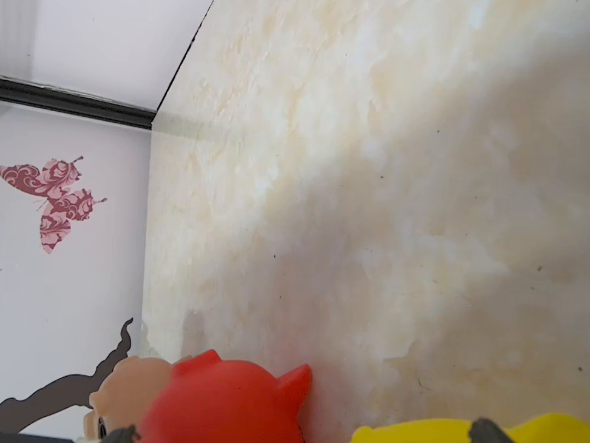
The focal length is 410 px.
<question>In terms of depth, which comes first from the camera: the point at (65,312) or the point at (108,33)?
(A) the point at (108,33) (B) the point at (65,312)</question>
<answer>A</answer>
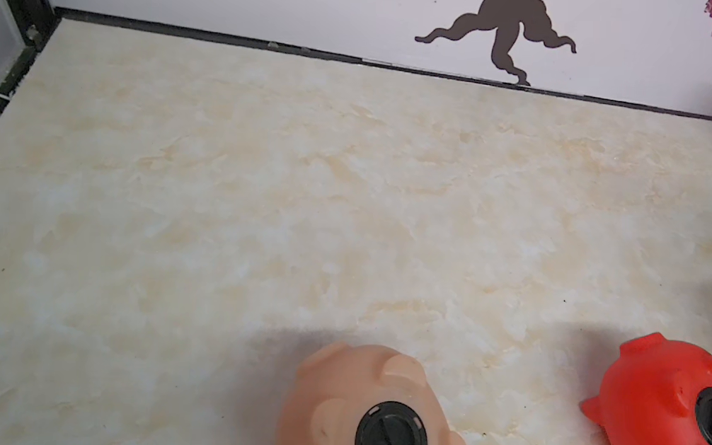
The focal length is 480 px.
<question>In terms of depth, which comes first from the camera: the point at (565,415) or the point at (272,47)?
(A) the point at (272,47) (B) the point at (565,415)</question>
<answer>B</answer>
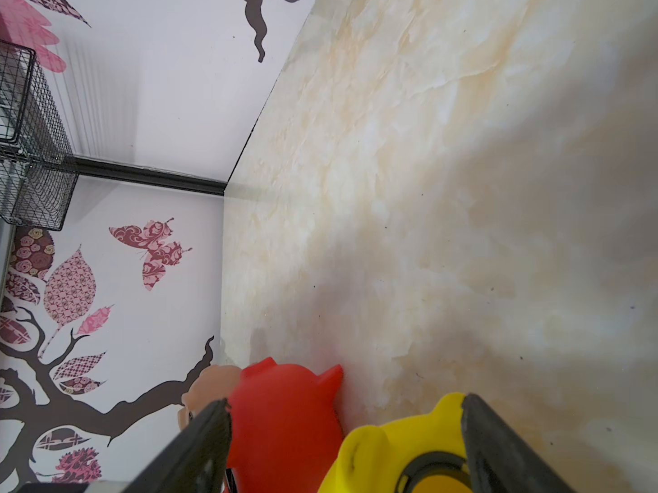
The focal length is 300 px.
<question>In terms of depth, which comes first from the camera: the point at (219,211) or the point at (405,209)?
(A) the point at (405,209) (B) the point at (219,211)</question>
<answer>A</answer>
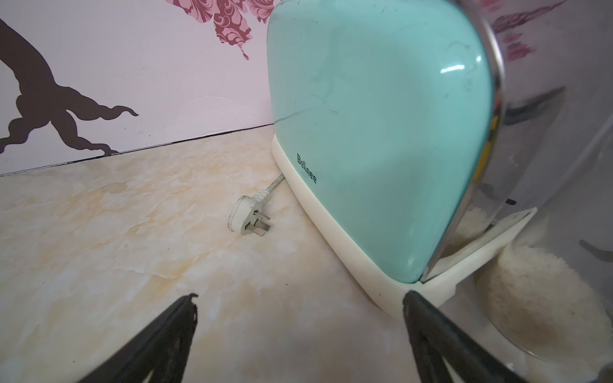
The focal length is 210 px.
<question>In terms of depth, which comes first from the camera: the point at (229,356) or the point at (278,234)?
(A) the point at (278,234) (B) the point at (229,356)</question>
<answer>B</answer>
